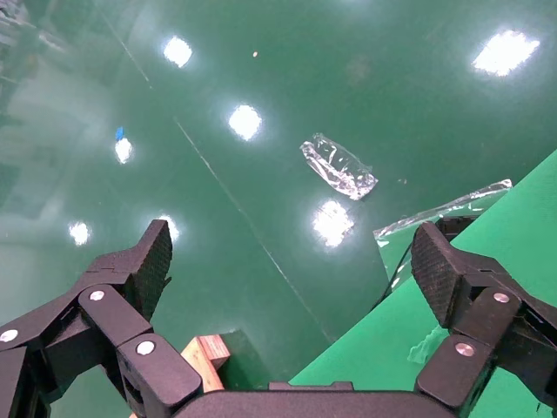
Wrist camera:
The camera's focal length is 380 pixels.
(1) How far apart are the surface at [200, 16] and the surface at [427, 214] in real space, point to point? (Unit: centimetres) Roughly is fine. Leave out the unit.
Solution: 49
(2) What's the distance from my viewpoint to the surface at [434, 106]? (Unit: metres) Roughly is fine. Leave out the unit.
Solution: 0.33
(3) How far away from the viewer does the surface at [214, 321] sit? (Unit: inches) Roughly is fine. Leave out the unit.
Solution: 18
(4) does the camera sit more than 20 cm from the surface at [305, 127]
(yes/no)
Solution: yes
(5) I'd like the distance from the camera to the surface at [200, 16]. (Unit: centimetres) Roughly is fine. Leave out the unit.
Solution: 60
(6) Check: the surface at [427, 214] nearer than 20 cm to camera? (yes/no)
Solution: no
